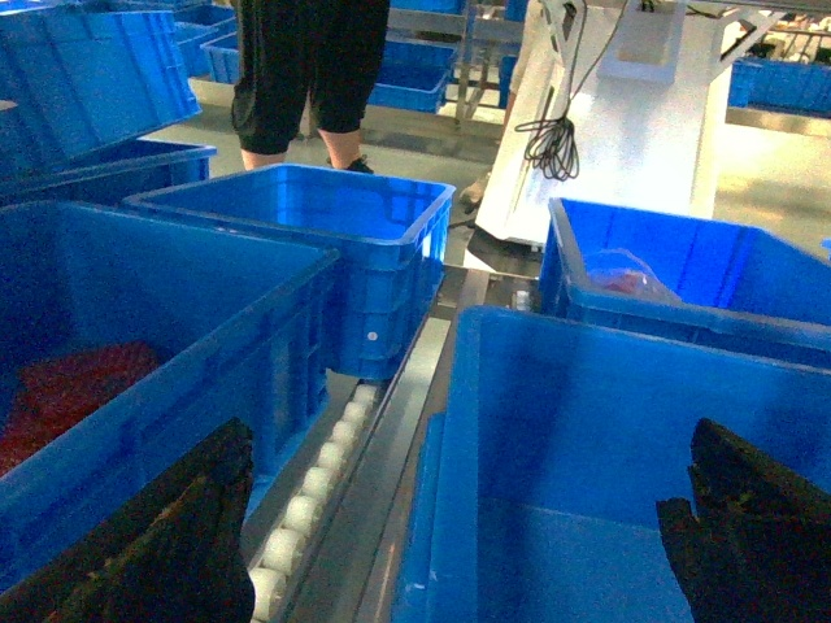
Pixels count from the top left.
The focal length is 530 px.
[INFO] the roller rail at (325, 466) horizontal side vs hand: left
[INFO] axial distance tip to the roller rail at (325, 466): 0.270 meters
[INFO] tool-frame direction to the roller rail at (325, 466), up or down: down
